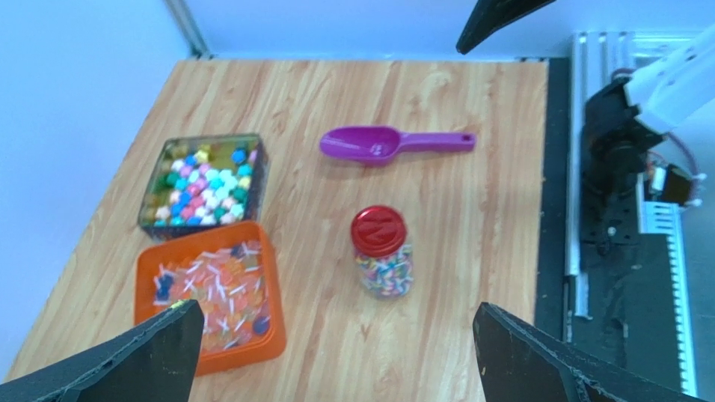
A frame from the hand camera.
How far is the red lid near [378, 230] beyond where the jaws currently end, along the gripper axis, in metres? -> 0.291 m.
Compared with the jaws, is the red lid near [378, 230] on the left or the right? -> Right.
